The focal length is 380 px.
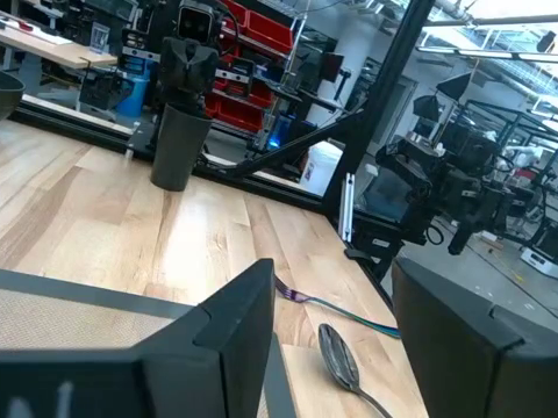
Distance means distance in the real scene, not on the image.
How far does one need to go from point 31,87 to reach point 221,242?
207.4 cm

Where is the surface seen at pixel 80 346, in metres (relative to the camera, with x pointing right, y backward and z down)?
(-0.151, -0.294, 0.105)

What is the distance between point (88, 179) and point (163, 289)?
25.9cm

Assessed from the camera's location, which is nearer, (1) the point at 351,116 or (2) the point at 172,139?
(2) the point at 172,139

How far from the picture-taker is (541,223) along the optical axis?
3.90m

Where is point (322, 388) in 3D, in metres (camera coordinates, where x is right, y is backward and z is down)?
(0.041, -0.348, 0.168)

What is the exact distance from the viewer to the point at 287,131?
14.045ft

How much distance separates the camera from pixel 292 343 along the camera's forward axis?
39.2 centimetres

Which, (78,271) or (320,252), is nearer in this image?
(78,271)

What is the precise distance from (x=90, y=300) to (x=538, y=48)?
17.922ft

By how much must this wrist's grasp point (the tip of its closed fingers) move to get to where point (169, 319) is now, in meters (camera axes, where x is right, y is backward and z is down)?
(-0.119, -0.249, 0.084)

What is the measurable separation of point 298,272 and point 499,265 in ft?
13.47

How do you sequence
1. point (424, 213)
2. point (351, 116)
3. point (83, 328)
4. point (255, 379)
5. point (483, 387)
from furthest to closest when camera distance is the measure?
point (424, 213)
point (351, 116)
point (83, 328)
point (255, 379)
point (483, 387)

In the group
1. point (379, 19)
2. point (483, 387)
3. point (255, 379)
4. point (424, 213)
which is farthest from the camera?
point (379, 19)

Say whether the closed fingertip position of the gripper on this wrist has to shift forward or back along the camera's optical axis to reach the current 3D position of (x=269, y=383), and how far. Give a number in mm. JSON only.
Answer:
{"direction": "forward", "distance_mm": 220}

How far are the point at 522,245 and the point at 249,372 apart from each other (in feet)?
15.54

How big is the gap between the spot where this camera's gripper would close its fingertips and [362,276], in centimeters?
53.0

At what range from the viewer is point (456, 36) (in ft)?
15.51

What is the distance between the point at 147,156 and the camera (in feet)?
2.31

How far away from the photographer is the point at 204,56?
516 mm

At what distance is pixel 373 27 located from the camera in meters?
4.54

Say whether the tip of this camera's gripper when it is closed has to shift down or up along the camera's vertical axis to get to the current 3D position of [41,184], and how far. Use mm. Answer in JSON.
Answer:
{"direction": "up", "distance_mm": 52}

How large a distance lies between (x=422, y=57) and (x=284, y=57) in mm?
1825

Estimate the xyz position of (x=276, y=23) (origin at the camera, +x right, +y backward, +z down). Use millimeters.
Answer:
(-28, -4297, -2109)

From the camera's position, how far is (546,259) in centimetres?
385.0

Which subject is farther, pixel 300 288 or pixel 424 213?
pixel 424 213

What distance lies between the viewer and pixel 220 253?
0.51 m
